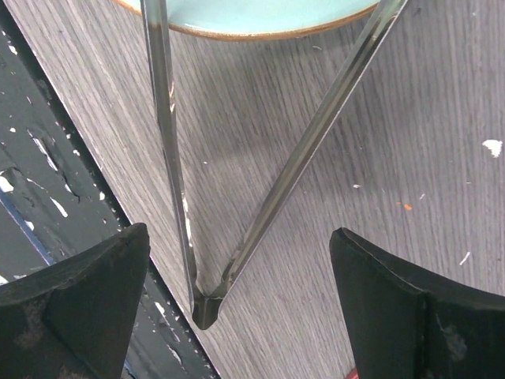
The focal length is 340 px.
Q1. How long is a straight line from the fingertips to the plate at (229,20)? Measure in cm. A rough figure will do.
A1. 8 centimeters

